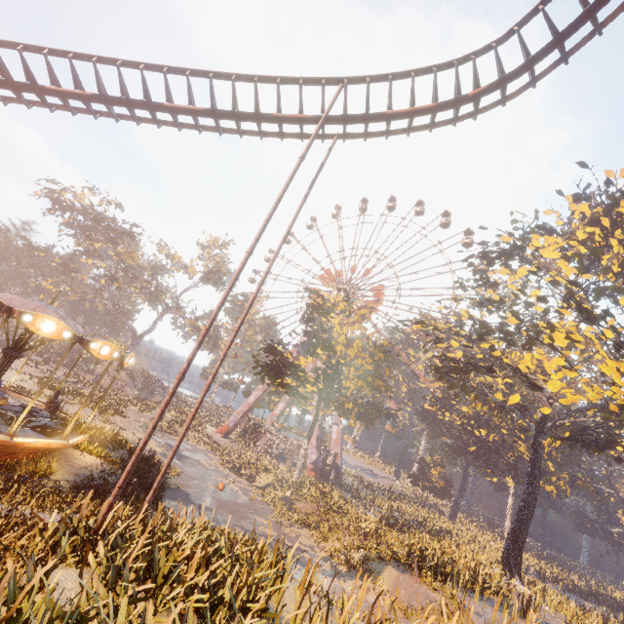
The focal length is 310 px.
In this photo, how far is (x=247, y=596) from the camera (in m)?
6.24

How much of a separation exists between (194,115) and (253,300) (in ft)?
27.1

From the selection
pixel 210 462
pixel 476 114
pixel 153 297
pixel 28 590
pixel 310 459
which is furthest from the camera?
pixel 153 297

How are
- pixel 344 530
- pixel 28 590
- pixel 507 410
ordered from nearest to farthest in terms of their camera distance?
pixel 28 590 → pixel 344 530 → pixel 507 410

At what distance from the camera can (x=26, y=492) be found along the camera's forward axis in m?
8.98

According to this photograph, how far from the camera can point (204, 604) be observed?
5391 millimetres

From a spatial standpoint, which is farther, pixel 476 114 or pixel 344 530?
pixel 344 530

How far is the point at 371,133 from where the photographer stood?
542 inches

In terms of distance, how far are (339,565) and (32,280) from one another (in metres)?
94.9

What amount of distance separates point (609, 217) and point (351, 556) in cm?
2936

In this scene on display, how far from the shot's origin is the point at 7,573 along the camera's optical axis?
12.6ft

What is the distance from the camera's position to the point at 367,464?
75500mm

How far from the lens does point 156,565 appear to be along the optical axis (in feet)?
19.6

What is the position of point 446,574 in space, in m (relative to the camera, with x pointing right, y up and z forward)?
(6.75, -13.24, 15.72)

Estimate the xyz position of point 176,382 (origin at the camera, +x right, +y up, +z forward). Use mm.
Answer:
(-3397, -1778, 7848)

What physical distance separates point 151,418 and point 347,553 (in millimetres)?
25495

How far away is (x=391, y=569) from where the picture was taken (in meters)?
15.1

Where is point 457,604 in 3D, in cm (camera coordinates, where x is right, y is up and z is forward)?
(564, -1129, 1206)

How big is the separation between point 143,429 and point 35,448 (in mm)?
19911

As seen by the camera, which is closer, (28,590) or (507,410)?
(28,590)

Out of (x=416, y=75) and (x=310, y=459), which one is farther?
(x=310, y=459)

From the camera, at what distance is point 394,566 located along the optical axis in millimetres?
15102

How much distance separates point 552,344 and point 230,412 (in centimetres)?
6724
